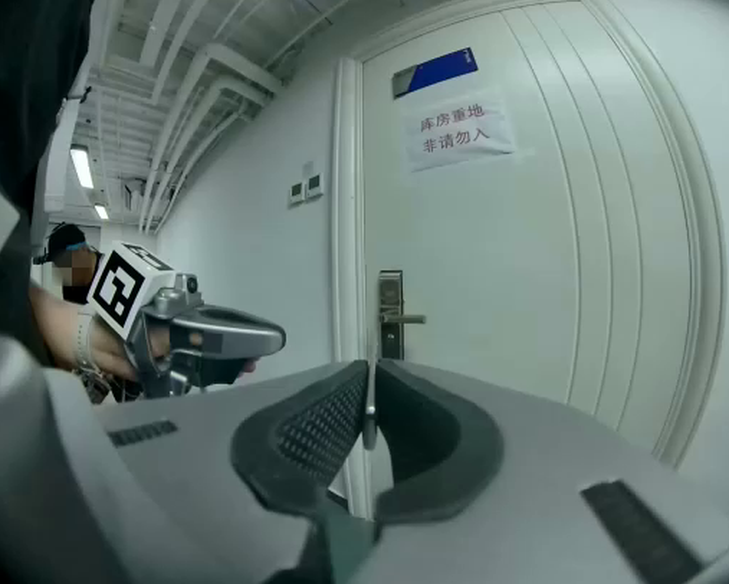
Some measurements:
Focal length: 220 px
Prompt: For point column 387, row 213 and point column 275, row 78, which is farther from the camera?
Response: Point column 275, row 78.

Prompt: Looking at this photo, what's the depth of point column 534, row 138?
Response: About 363 millimetres.

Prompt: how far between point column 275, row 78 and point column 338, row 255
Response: About 1210 millimetres.

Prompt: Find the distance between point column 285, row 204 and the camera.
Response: About 916 millimetres.

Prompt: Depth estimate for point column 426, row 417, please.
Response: About 69 millimetres.

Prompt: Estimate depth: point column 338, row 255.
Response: About 718 millimetres.

